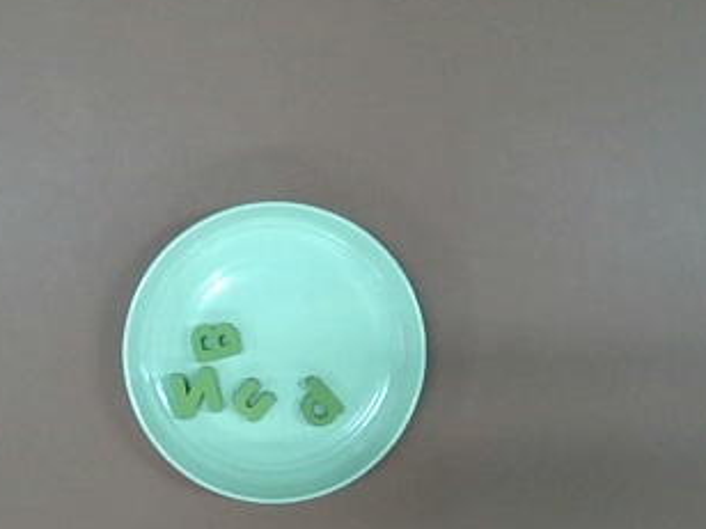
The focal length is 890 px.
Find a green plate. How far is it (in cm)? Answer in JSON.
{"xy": [276, 337], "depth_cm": 60.9}
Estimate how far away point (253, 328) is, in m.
0.608
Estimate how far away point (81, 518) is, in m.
0.615
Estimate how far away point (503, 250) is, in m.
0.616
